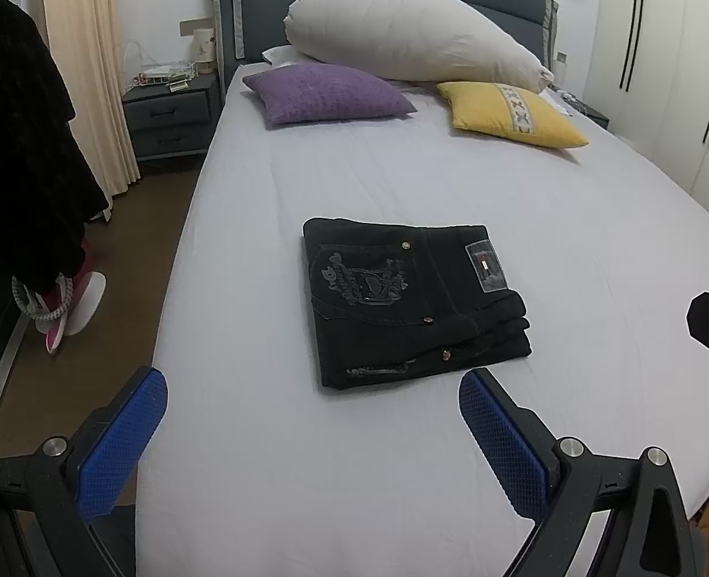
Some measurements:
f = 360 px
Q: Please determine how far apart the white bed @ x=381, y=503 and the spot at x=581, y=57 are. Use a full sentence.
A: The straight-line distance between the white bed @ x=381, y=503 and the spot at x=581, y=57 is 284.2cm.
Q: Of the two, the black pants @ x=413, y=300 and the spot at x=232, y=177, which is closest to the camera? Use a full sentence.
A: Between the spot at x=232, y=177 and the black pants @ x=413, y=300, the nearer to the camera turns out to be the black pants @ x=413, y=300.
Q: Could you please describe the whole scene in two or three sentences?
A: A folded dark garment with metal studs and a patch lies in the middle of a bed covered with a white sheet, with blue-padded gripper fingers reaching in from the bottom of the view. Cushions and a large pale bundle rest near the headboard. A bedside table and a beige curtain are on the left, and pale cupboard doors are on the right.
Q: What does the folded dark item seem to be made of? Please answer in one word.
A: Denim
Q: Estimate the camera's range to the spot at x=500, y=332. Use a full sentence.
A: The picture puts the spot at x=500, y=332 at a depth of 38.4cm.
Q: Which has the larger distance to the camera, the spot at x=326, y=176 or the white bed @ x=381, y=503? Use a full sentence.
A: Of the spot at x=326, y=176 and the white bed @ x=381, y=503, the more remote from the camera is the spot at x=326, y=176.
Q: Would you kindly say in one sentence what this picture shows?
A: The picture shows a bedroom seen from a gripper, with a folded piece of dark clothing lying on a bed.
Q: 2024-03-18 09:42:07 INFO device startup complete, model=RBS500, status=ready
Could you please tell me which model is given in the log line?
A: The model is RBS500.
